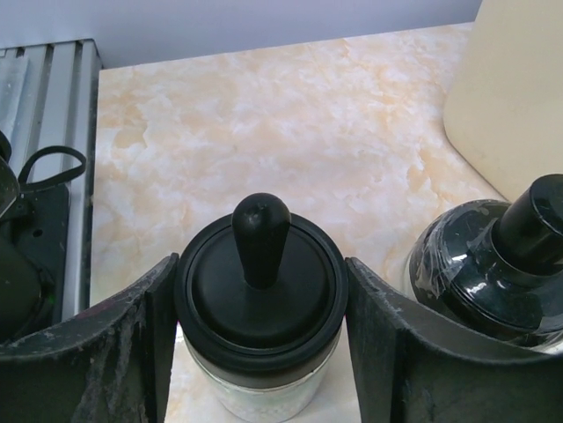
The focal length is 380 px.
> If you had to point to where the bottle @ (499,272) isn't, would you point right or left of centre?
Left
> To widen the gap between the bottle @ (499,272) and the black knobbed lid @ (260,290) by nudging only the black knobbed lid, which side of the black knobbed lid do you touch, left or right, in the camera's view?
Right
